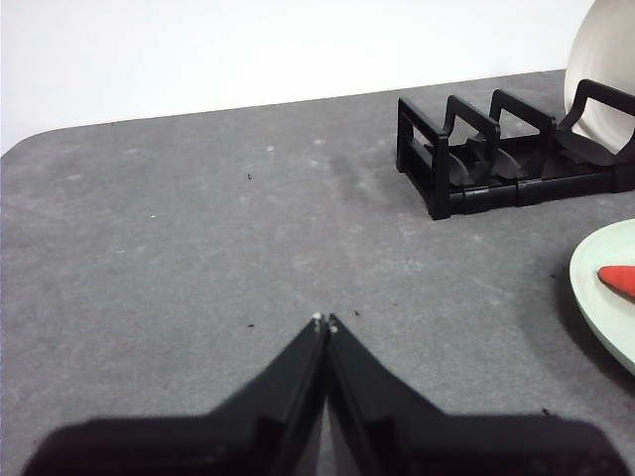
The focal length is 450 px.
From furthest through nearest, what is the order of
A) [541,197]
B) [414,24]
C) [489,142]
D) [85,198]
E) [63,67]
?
[414,24]
[63,67]
[85,198]
[541,197]
[489,142]

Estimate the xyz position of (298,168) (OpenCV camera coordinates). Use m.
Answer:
(-0.031, -0.082, 0.519)

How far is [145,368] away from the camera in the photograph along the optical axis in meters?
0.283

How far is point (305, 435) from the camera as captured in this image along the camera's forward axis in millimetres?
94

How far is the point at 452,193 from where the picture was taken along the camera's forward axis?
399mm

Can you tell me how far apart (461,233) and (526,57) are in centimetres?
55.8

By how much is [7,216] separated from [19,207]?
1.7 centimetres

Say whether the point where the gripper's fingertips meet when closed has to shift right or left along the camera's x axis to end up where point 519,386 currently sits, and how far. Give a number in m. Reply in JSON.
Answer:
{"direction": "right", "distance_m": 0.108}

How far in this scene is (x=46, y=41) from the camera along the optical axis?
25.15 inches

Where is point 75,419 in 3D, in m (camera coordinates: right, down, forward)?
(-0.140, 0.102, 0.255)

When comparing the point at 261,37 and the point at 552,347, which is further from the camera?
the point at 261,37

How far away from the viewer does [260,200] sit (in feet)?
1.499

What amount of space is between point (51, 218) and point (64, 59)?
32.6cm

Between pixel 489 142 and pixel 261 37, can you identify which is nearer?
pixel 489 142

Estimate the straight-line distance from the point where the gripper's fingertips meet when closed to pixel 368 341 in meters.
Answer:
0.172

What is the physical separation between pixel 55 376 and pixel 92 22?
0.551 meters

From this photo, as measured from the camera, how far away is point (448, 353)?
276 millimetres

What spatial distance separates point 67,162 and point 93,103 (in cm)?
15.3

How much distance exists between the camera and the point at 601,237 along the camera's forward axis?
0.329 metres

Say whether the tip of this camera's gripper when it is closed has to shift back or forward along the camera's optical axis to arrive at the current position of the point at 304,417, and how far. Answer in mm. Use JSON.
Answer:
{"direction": "back", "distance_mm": 32}

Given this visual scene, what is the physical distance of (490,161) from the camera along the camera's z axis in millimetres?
389

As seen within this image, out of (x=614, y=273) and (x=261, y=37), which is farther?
(x=261, y=37)

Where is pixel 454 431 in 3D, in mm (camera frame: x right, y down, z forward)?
(16, 23, 55)

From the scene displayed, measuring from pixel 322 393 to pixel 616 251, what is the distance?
0.299 m

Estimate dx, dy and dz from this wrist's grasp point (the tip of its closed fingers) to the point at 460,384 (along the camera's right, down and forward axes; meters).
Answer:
(0.076, 0.053, 0.134)

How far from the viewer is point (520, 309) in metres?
0.303

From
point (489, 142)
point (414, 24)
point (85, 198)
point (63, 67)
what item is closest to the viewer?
point (489, 142)
